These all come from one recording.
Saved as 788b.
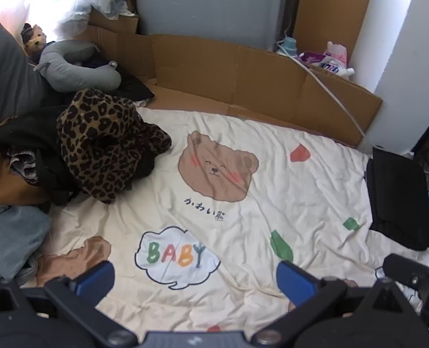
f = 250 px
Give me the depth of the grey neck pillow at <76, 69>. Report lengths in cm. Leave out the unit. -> 60.3
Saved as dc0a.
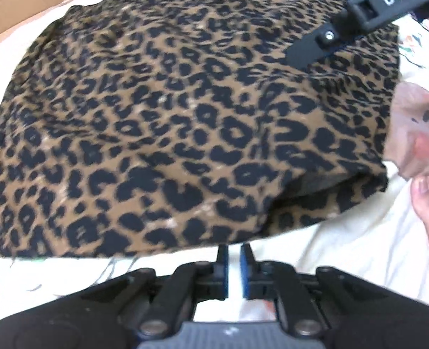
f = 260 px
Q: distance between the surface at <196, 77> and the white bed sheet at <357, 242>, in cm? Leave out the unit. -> 18.1
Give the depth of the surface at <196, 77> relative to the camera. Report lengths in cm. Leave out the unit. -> 21.3
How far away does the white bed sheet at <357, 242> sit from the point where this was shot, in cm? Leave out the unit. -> 16.0
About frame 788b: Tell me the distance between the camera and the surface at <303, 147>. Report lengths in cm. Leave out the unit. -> 70.4
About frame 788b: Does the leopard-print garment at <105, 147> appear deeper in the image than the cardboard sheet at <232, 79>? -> no
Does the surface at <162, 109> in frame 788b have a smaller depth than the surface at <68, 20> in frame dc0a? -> no
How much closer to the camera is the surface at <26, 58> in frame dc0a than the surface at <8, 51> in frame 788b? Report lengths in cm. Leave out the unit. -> 22.7
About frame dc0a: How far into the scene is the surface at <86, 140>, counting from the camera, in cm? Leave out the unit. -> 18.1
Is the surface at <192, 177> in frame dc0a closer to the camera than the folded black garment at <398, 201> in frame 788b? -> yes
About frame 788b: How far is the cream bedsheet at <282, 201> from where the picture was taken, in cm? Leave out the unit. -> 59.2
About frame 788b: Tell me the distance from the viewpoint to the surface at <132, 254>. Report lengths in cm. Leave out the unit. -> 48.8
